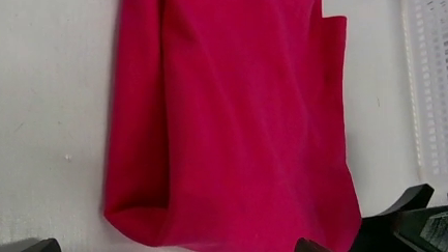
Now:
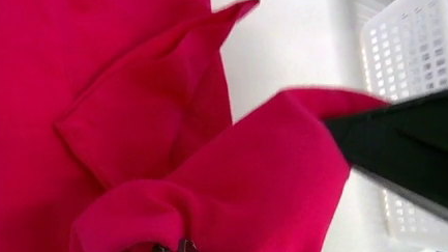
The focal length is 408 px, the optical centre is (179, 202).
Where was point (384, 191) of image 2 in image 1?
[418, 139]
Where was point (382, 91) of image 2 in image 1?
[422, 46]
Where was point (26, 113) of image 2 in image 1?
out of view
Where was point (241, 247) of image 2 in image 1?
moved
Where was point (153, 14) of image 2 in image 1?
out of view
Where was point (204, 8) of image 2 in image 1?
out of view
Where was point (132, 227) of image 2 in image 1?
moved
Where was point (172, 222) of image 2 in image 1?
moved
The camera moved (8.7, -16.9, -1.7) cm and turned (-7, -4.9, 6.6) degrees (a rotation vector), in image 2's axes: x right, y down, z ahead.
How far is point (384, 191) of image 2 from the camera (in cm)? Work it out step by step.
In image 1: (418, 139)
Lens distortion: small
Without the rotation = (418, 139) rotated by (7, 4.9, -6.6) degrees = (463, 50)
Shift in y = 50 − 191 = -141 px
Pixels from centre = 50 − 202 = -152 px
Depth = (focal length × move down − pixels from centre × move ahead) / shift = (408 × (-16.9) − (-152) × (-1.7)) / (-141) = (-6895.2 − 258.4) / (-141) = -7153.6 / (-141) = 50.7 cm
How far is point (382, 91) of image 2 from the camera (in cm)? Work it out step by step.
In image 1: (422, 46)
Lens distortion: small
Without the rotation = (422, 46) rotated by (7, 4.9, -6.6) degrees = (464, -59)
Shift in y = -59 − 91 = -150 px
Pixels from centre = -59 − 202 = -261 px
Depth = (focal length × move down − pixels from centre × move ahead) / shift = (408 × (-16.9) − (-261) × (-1.7)) / (-150) = (-6895.2 − 443.7) / (-150) = -7338.9 / (-150) = 48.9 cm
